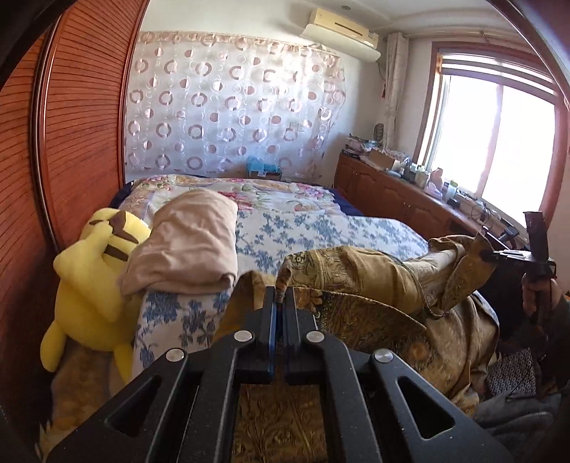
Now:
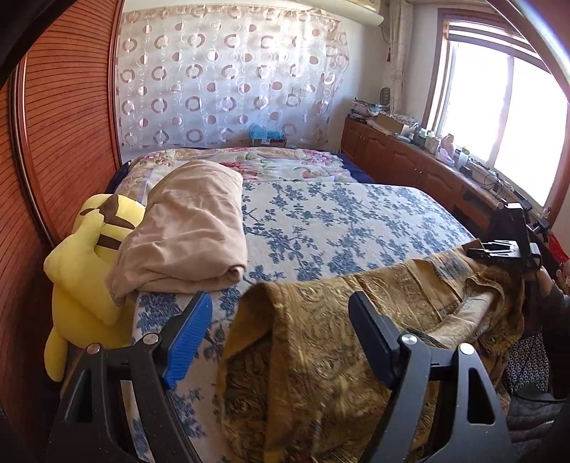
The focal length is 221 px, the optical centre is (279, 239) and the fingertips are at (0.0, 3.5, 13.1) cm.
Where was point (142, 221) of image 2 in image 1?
[151, 235]
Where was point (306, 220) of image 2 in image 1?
[289, 245]
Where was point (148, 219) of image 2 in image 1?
[156, 234]
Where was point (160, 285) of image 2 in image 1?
[165, 285]
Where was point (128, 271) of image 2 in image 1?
[139, 272]
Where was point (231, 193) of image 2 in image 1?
[226, 219]
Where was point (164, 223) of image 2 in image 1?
[170, 237]
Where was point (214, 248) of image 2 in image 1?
[211, 260]
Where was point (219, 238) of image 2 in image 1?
[216, 252]
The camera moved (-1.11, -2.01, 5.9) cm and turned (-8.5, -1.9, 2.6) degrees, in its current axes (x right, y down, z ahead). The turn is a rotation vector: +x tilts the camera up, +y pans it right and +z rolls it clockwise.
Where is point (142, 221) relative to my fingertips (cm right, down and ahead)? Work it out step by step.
Same point in image 1: (151, 235)
Lens distortion: too large to triangulate
Depth ≈ 26.4 cm
Right of the camera ≈ -19.1 cm
Down from the camera ≈ -2.5 cm
Offset = (right, down, depth) - fingertips = (-19.1, -2.5, 26.4) - (0.0, 3.5, 13.1) = (-19.1, -6.0, 13.3) cm
Would the fingertips close on that exact spot? no
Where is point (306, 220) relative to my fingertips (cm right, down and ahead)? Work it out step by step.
Same point in image 1: (289, 245)
Lens distortion: small
With the camera's turn undone = (289, 245) rotated by (8.5, 1.9, -2.6) degrees = (296, 211)
Parallax in x = 296 - 306 = -10 px
Pixels from centre = 296 - 279 = 17 px
Depth = (focal length · move right - pixels from centre · move ahead) / parallax = (221 · (-1.11) - 17 · 5.9) / (-10) = (-245.31 - 100.3) / (-10) = -345.61 / (-10) = 34.6 cm
Right of the camera = (x - centre x) · depth / focal length = (306 - 279) · 34.6 / 221 = 4.2 cm
Down from the camera = (y - centre y) · depth / focal length = (220 - 239) · 34.6 / 221 = -3.0 cm
Offset = (right, down, depth) - fingertips = (4.2, -3.0, 34.6) - (0.0, 3.5, 13.1) = (4.2, -6.5, 21.5) cm
Would the fingertips close on that exact spot? no
